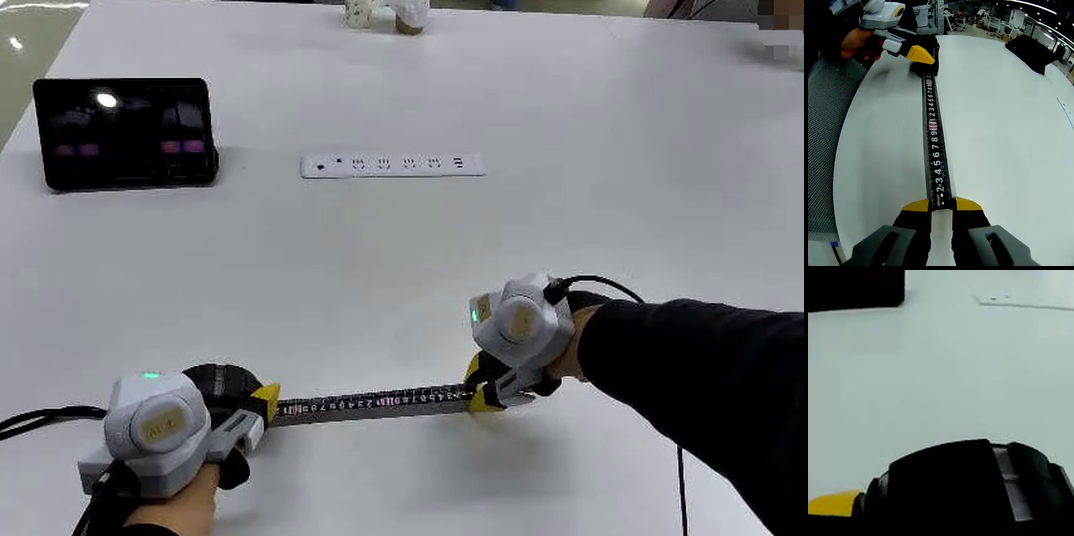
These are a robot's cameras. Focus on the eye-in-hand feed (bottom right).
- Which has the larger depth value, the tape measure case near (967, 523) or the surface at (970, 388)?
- The surface at (970, 388).
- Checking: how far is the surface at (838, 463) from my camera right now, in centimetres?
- About 18.0 centimetres.
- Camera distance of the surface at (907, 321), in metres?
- 0.370 metres.
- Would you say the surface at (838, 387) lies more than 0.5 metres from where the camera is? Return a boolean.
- False
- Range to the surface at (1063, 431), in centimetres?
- The depth is 21.1 centimetres.
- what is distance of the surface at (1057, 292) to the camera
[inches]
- The surface at (1057, 292) sits about 21.3 inches away.
